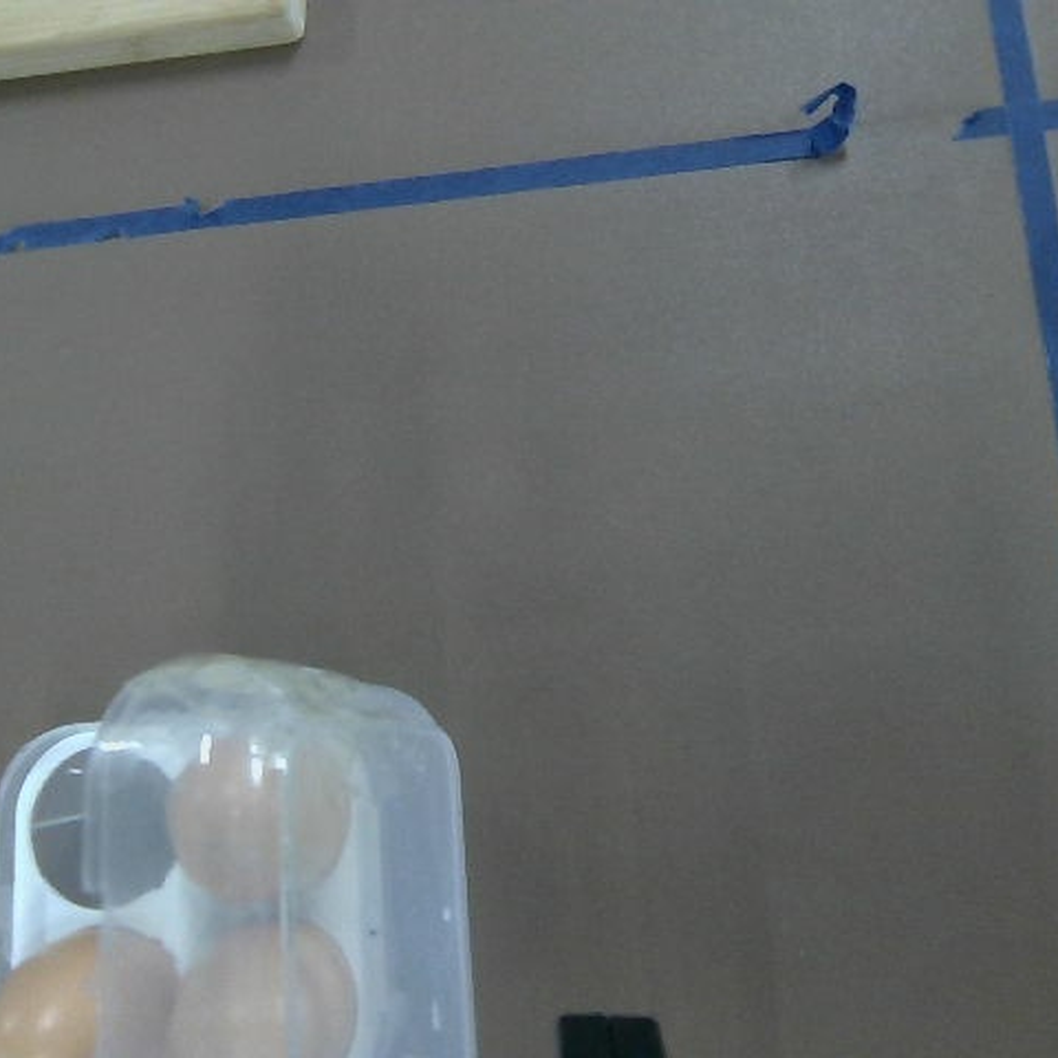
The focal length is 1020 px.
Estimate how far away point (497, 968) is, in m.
0.28
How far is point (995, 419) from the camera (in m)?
0.29
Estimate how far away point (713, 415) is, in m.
0.31
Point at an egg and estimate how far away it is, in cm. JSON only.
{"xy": [250, 1001], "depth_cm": 17.5}
